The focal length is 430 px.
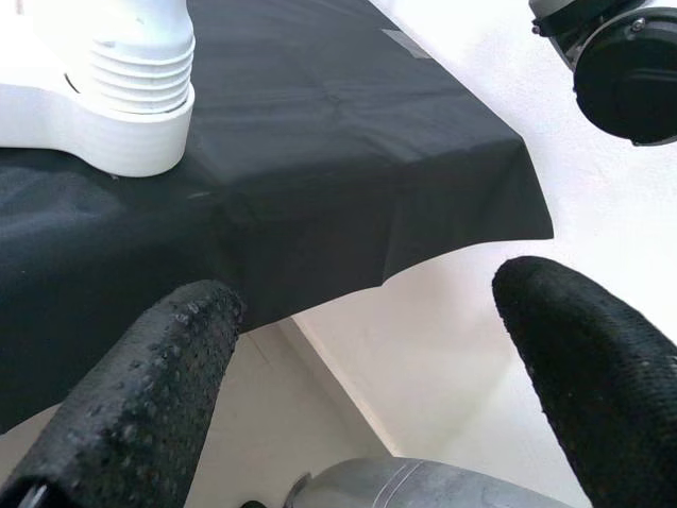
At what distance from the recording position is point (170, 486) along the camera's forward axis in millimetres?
64

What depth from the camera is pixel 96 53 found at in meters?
0.19

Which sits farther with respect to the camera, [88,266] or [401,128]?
[401,128]

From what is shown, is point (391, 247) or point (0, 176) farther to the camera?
point (391, 247)

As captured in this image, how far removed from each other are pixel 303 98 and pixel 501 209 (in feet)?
0.92

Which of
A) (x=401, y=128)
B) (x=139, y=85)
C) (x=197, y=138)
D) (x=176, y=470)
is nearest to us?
(x=176, y=470)

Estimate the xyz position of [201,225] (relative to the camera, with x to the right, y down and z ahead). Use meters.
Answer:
(-0.089, -0.018, 0.280)

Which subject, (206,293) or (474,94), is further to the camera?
(474,94)

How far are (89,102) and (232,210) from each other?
10.5cm

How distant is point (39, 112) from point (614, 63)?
0.29 metres

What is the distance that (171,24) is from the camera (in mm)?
194

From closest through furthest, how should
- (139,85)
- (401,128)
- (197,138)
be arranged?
1. (139,85)
2. (197,138)
3. (401,128)

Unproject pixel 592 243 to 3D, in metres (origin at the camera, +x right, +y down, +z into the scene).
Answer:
(0.295, -0.012, 0.495)

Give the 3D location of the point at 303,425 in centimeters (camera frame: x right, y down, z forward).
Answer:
(-7.0, 34.1, 85.2)

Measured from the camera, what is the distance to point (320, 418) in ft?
2.86

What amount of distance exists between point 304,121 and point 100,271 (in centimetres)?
20.2

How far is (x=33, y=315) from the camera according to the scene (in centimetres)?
23.3

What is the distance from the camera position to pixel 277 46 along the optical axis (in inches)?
17.62

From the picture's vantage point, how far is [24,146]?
0.24 meters

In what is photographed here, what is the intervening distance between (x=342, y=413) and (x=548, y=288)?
0.88m

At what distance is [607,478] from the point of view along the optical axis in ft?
0.21

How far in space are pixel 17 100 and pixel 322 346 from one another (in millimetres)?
784

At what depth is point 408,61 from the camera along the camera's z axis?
0.55 meters
